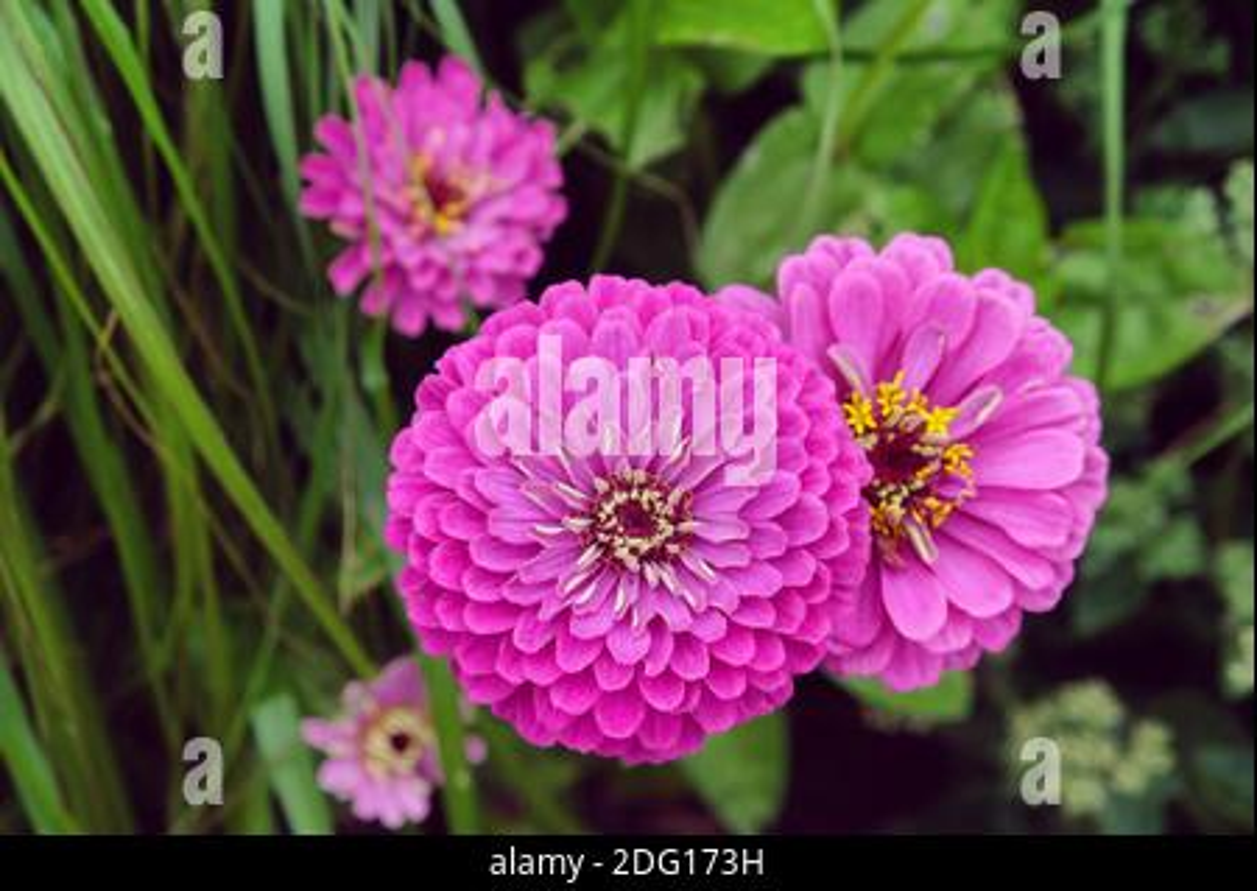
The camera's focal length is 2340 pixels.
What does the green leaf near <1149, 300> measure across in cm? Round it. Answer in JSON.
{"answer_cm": 4}
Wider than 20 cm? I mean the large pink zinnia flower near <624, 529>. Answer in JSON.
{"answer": false}
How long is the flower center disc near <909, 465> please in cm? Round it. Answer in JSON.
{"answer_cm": 3}
